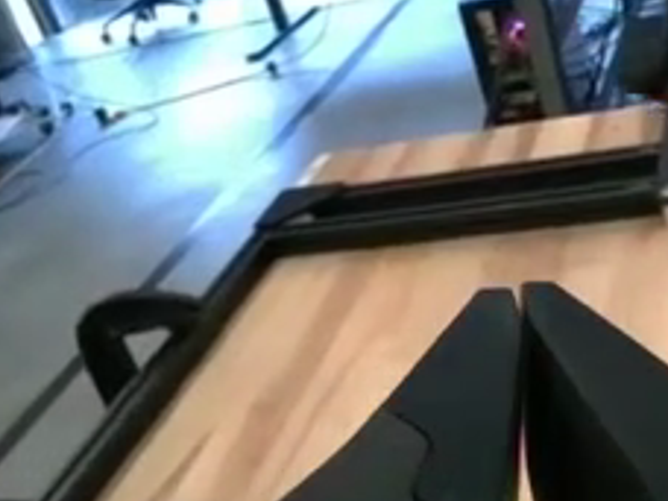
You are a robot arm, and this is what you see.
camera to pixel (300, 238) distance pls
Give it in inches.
Around 29.5 inches
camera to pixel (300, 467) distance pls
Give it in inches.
Around 20.8 inches
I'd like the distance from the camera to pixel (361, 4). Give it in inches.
Around 197.8 inches
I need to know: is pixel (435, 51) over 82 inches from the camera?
Yes
